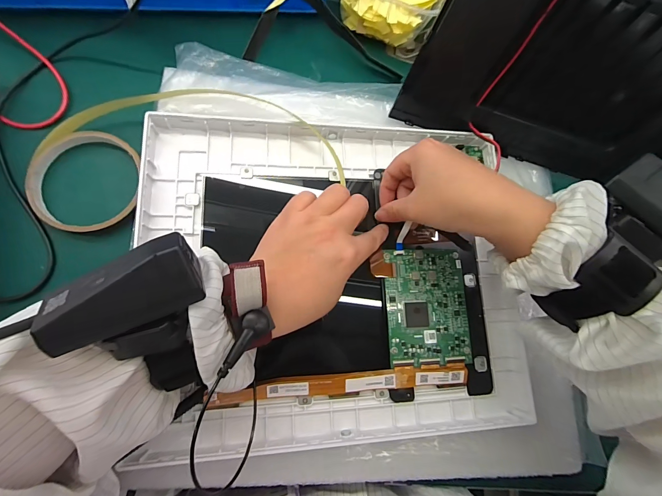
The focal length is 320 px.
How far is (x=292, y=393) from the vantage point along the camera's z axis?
0.234m

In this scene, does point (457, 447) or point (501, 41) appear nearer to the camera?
point (501, 41)

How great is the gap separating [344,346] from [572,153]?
39.0cm

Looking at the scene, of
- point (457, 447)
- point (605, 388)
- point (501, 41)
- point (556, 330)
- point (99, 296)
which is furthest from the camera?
point (457, 447)

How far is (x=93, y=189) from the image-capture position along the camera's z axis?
0.868 ft

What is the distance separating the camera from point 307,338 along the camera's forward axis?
0.511 metres

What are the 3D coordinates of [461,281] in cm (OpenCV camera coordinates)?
(11.2, 2.8, 27.2)

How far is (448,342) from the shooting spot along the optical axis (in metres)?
0.260

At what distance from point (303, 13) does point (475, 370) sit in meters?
0.364

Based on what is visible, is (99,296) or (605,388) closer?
(99,296)

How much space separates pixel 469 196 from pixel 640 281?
0.321 ft

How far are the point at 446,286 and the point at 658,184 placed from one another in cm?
14.2

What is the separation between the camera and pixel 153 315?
0.497 ft

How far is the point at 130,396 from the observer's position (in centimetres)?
16.2

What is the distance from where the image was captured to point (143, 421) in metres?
0.168

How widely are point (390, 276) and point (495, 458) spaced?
170 mm

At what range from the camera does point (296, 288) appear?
205 mm

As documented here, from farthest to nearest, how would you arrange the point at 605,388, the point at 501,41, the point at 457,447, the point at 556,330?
the point at 457,447 → the point at 501,41 → the point at 556,330 → the point at 605,388

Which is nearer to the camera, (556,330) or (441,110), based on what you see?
(556,330)

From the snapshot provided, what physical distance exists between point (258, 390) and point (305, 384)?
34mm

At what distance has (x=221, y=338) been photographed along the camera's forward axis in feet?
0.557

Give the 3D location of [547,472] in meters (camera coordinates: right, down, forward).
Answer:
(0.181, 0.187, 0.265)

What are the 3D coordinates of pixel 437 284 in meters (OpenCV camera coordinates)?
(0.090, 0.031, 0.269)
